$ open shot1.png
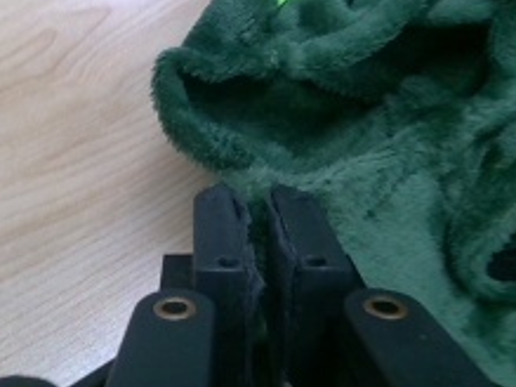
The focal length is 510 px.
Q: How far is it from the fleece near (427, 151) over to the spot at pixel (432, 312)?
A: 4.4 centimetres.
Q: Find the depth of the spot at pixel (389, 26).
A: 13.6 centimetres.
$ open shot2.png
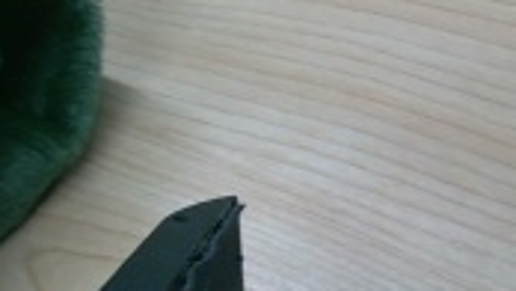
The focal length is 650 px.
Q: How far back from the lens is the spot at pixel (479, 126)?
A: 15.5 centimetres.
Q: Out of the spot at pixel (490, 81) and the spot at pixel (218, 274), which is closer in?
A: The spot at pixel (218, 274).
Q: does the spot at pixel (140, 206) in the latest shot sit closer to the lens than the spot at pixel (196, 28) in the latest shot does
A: Yes.
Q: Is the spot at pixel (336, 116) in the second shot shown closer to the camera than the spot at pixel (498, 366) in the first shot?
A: No.
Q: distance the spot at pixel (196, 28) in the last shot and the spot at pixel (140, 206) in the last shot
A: 6.2 centimetres.
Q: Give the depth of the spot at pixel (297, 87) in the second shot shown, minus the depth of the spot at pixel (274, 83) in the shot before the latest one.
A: 3.2 centimetres.
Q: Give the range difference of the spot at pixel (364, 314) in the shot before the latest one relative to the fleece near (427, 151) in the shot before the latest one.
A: -7.6 centimetres.
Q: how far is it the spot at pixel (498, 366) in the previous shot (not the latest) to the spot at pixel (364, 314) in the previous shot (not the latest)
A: 7.3 centimetres.
